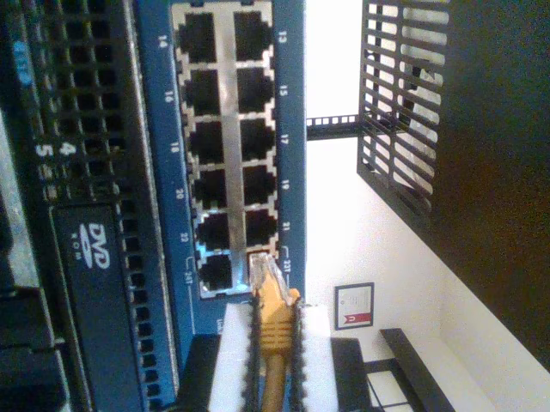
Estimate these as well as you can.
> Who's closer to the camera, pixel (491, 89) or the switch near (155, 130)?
The switch near (155, 130)
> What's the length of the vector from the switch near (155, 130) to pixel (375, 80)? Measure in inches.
About 16.5 in
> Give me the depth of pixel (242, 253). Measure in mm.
About 163 mm
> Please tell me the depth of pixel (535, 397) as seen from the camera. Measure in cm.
About 270.8 cm
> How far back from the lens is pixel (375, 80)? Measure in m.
About 0.527 m
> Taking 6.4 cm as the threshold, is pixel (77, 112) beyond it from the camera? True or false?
True
